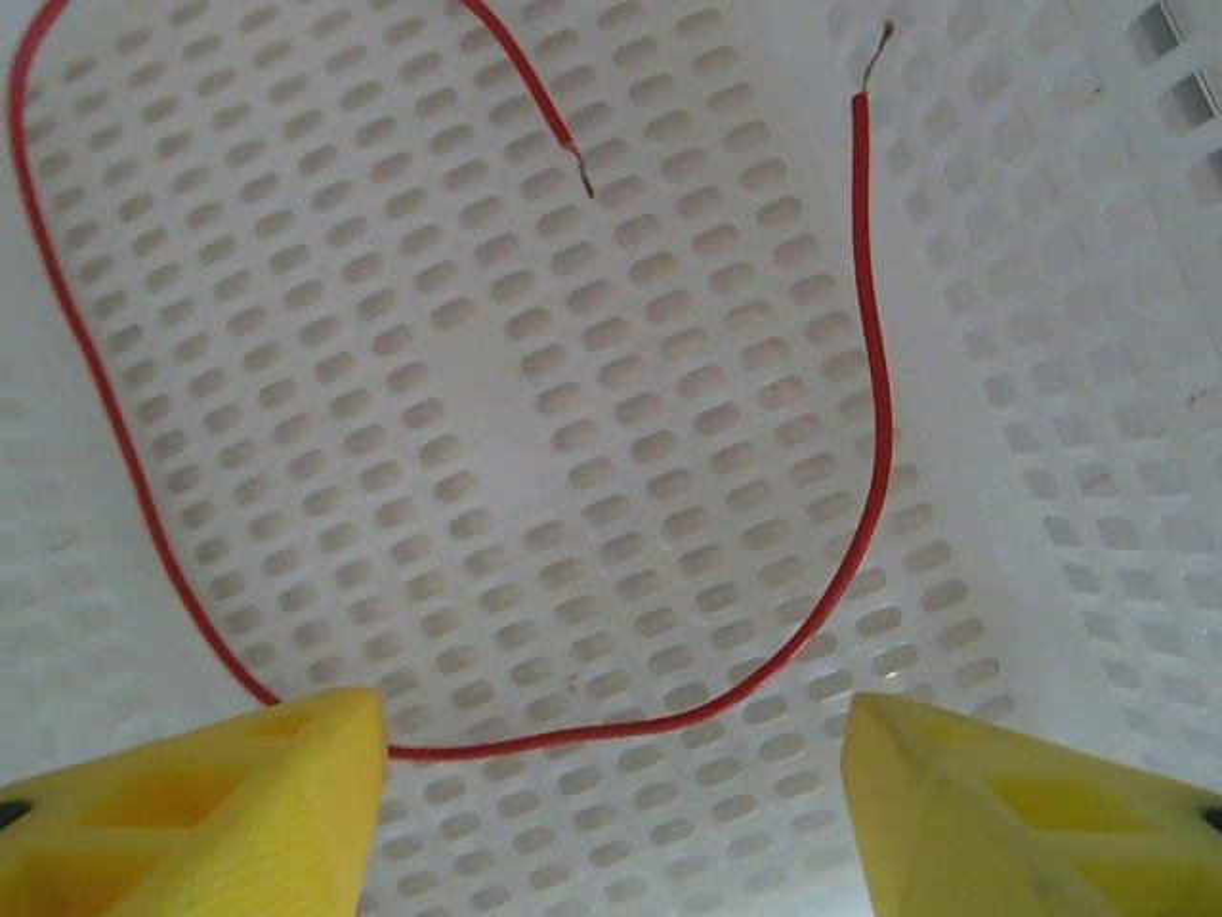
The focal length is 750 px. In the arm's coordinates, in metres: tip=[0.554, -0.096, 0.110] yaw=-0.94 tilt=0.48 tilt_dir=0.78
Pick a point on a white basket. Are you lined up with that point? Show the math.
White basket: at (506, 449)
Where the gripper would land: (642, 605)
Gap right in the image ≈ -0.032 m
Gap up in the image ≈ 0.036 m
Image right, in the arm's axes = (cos(yaw), sin(yaw)) = (cos(-0.94), sin(-0.94)) = (0.590, -0.808)
Image up, in the arm's axes = (-sin(yaw), cos(yaw)) = (0.808, 0.590)
Move = gap right × image right + gap up × image up = -0.032 × (0.590, -0.808) + 0.036 × (0.808, 0.590) = (0.010, 0.047) m
Target = tip + move = (0.554, -0.096) + (0.010, 0.047) = (0.564, -0.049) m
Distance to move = √(0.010² + 0.047²) = 0.048 m
Lined up (within 0.02 m)? 0.048 ≥ 0.02, so no
